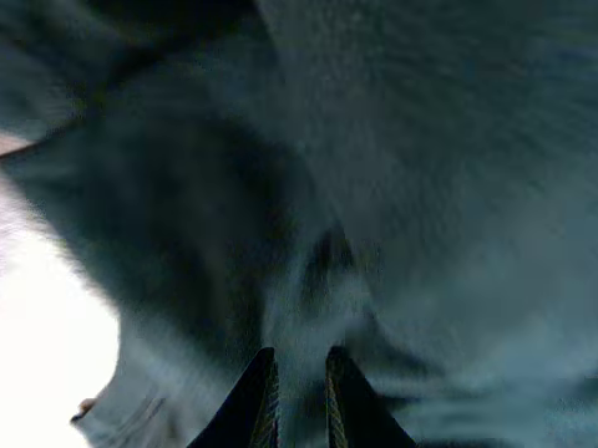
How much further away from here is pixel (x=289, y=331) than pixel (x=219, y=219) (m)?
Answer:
Close to 0.02 meters.
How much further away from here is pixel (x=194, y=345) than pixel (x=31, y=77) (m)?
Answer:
Close to 0.06 meters.
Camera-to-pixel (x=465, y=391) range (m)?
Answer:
I'd say 0.16 meters.
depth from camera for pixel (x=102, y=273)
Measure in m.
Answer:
The camera is 0.14 meters from pixel (x=102, y=273).
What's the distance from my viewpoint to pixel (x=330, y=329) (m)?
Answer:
0.15 meters from the camera.
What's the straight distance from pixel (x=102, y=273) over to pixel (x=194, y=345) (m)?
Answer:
Close to 0.05 meters.
